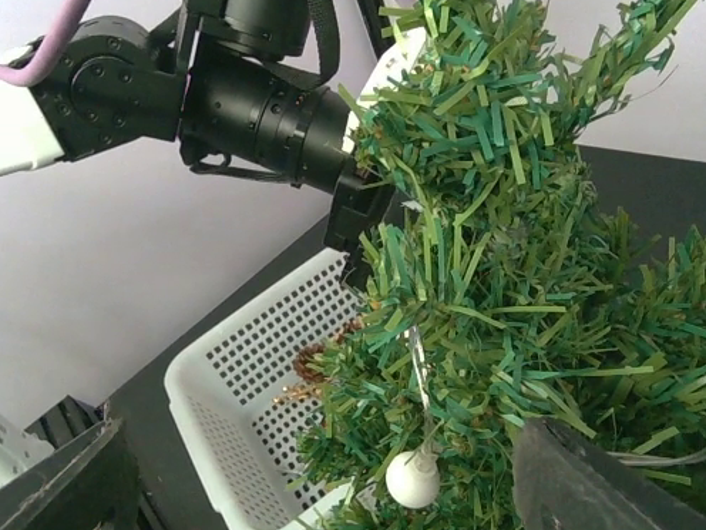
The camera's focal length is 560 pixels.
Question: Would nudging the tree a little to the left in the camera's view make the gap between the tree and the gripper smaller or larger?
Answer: Smaller

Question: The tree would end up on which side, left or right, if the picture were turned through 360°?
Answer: Right

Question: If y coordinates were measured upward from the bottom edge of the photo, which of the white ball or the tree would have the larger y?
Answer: The tree

